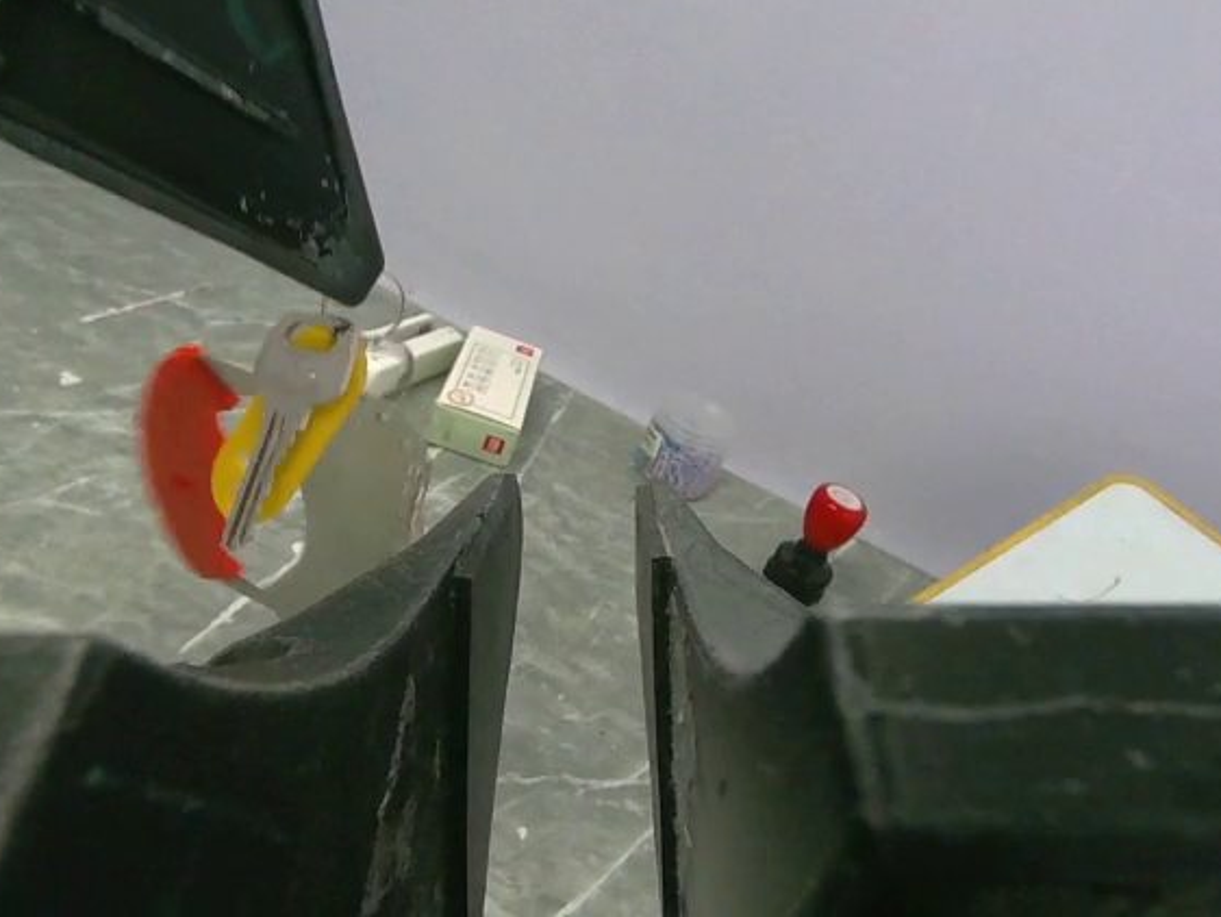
With pixel x increasing to the right, is the yellow key near 307,457's x-coordinate minus the image centre's x negative or positive? Answer in JSON.
Answer: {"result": "negative"}
In a per-half count of items, which half's total, right or left, does the yellow key near 307,457 add to? Answer in JSON.
Answer: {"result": "left"}
With sorted(objs, key=lambda o: o.x), would the silvery key near 290,381 appear before or after a detection at the image's centre column? Answer in JSON.
Answer: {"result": "before"}
